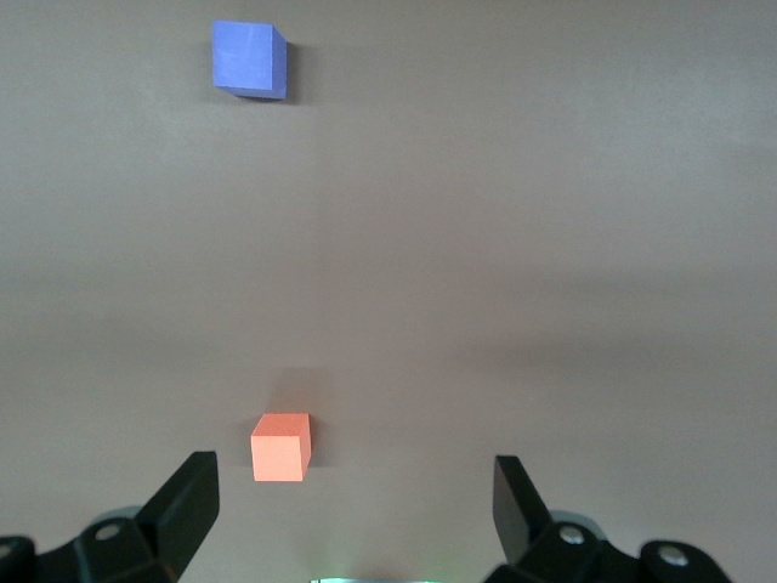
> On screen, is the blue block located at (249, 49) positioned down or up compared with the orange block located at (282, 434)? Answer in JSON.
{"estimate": "up"}
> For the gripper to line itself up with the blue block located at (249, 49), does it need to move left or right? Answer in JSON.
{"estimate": "left"}
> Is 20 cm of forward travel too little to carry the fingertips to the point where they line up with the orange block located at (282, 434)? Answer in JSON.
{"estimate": true}
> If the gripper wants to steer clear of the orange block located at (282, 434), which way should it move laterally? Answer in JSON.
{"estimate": "right"}
